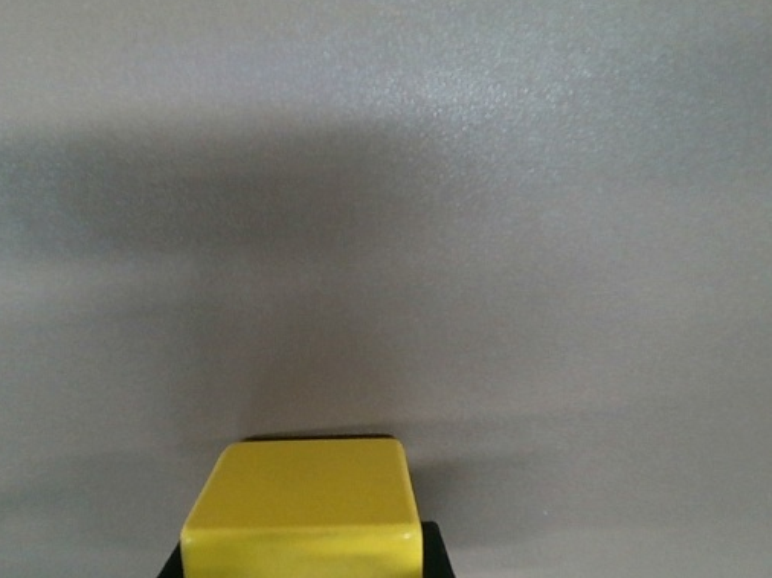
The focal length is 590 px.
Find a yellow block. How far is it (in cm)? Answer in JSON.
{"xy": [302, 536], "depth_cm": 12.6}
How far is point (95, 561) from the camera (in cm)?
18.0
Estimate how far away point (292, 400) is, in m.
0.165
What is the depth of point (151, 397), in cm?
16.4
